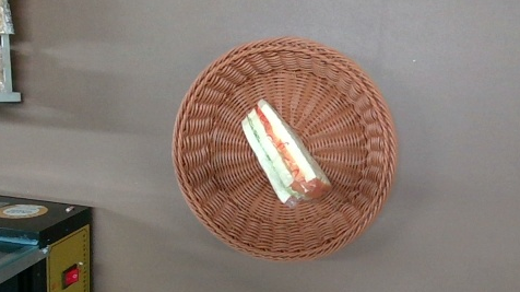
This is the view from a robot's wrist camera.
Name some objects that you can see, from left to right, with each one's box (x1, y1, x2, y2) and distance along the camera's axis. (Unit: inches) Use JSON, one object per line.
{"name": "brown wicker basket", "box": [173, 37, 397, 260], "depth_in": 22.6}
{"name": "wrapped sandwich", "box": [241, 100, 331, 207], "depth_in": 19.2}

